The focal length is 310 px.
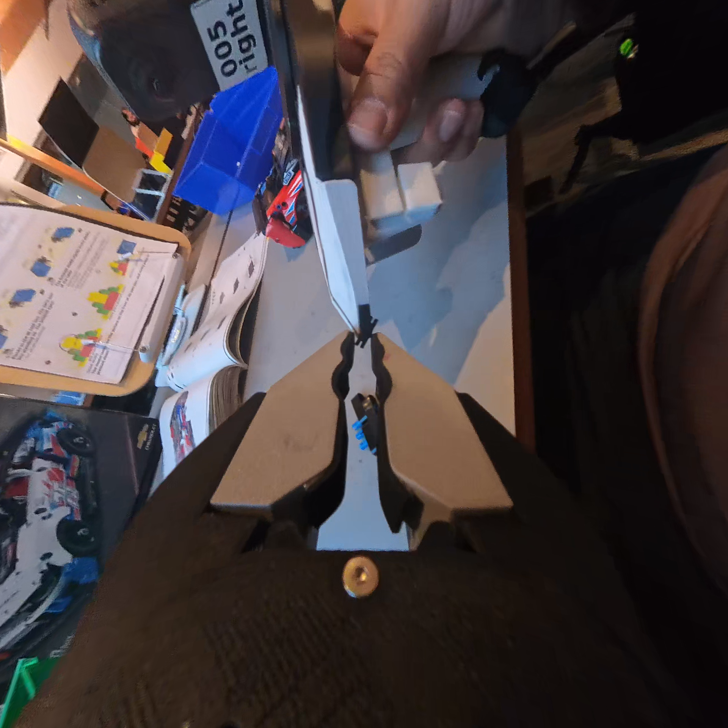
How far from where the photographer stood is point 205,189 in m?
0.604

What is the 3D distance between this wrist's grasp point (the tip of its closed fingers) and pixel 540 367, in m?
0.151

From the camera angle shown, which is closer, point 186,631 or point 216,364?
point 186,631

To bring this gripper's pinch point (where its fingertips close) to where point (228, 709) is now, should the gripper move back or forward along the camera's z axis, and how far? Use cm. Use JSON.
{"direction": "back", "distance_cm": 11.4}

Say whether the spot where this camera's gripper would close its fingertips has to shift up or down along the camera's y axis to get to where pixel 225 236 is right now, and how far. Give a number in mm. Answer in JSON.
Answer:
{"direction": "up", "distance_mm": 260}

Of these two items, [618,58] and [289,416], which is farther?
[618,58]

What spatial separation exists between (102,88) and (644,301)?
633.5 centimetres

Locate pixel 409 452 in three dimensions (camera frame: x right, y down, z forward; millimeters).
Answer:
(11, 22, 76)

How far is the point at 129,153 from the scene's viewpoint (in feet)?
5.666

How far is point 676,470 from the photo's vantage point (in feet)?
0.511

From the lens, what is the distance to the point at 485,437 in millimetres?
80

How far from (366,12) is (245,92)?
64.2 cm

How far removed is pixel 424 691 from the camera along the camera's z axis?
0.039 metres

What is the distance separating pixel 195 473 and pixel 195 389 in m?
0.354

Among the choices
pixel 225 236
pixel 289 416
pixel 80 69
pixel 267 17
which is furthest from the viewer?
pixel 80 69

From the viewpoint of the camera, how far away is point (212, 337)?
40.4cm

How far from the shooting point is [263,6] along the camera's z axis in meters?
0.144

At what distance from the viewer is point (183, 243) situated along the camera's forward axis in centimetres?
59.9

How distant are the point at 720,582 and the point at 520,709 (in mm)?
191

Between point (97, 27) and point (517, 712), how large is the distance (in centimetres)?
23.1

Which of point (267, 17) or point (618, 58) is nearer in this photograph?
point (267, 17)

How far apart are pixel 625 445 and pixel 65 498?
2.360 ft

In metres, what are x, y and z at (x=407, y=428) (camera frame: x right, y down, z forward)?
(0.012, 0.017, 0.083)

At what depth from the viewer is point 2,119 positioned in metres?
4.436

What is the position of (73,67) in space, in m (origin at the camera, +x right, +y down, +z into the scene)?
(-4.453, -4.546, 4.686)

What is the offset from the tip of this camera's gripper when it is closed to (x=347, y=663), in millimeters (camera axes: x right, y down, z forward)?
(-2, 56, -111)

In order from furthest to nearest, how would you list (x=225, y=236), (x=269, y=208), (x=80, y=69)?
1. (x=80, y=69)
2. (x=225, y=236)
3. (x=269, y=208)
